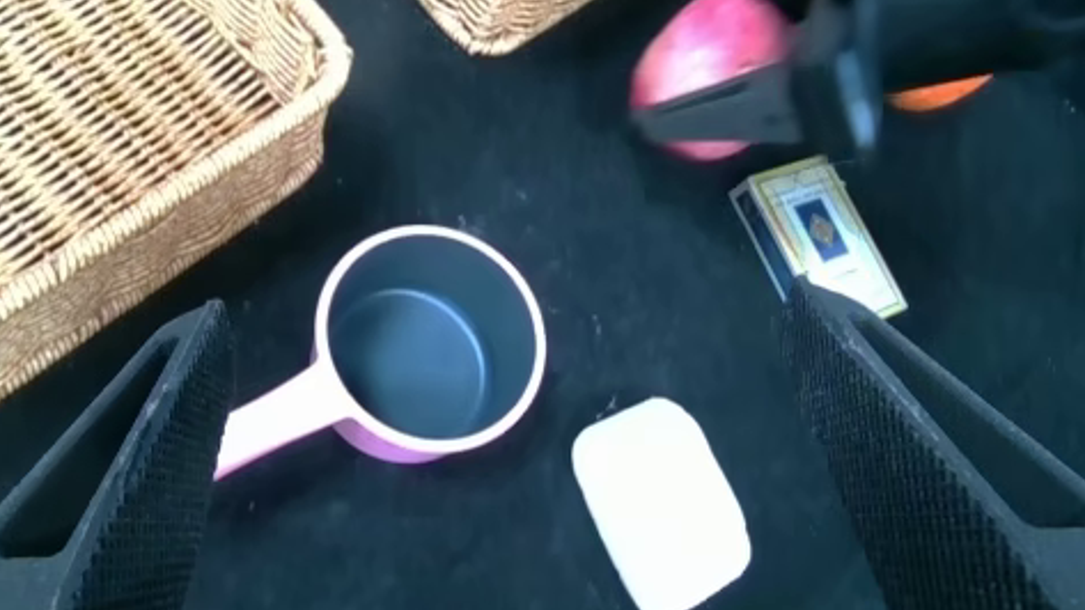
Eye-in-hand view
- If the arm picks up the pink saucepan and sets it down on the white rounded bar, is its sideways motion in the image rightward? Return JSON.
- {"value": "yes"}
- Suppose this photo were printed on window glass so it reads correctly from indoors. Seen from outdoors, is the pink saucepan to the left or right of the white rounded bar? Return JSON.
- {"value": "right"}
